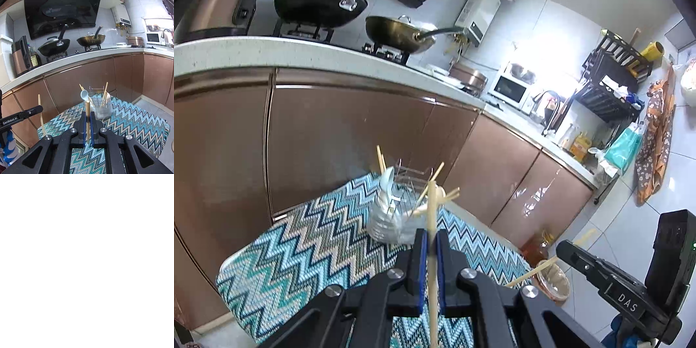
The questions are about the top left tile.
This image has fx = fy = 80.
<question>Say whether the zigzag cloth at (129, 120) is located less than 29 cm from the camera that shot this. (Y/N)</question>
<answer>N</answer>
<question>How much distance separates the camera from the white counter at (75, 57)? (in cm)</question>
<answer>~51.5 cm</answer>
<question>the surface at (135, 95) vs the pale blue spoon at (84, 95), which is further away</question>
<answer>The surface at (135, 95)</answer>
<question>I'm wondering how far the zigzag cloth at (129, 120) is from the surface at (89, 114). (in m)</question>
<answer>~0.373 m</answer>
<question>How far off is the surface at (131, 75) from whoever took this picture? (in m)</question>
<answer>~0.841 m</answer>
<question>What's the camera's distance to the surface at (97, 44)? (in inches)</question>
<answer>~31.8 in</answer>
